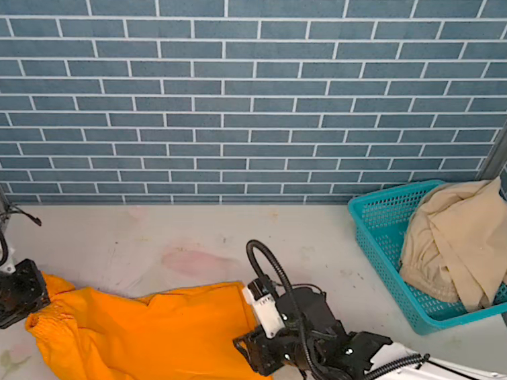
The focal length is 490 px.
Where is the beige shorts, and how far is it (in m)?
(459, 239), 1.023 m
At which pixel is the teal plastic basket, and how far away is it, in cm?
(380, 217), 116.7 cm
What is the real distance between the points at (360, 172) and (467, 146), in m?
0.24
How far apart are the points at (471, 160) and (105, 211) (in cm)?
90.5
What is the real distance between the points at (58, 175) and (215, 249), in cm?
43.6
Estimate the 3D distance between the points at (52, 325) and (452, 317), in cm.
70.1
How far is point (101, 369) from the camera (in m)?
0.83
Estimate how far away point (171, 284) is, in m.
1.10
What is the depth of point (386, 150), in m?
1.16
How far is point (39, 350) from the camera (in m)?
0.78
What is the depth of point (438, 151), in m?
1.17
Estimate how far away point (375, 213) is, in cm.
115.6
